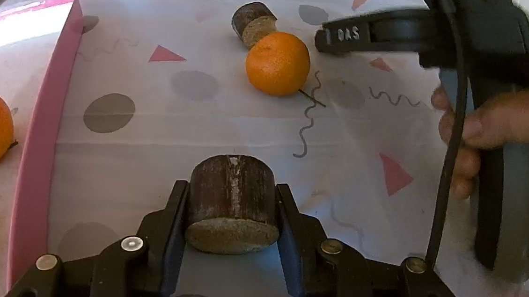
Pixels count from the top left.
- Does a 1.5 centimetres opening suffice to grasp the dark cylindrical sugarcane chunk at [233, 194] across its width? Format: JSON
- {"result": false}
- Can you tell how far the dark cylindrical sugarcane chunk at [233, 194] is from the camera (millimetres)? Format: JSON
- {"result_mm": 93}
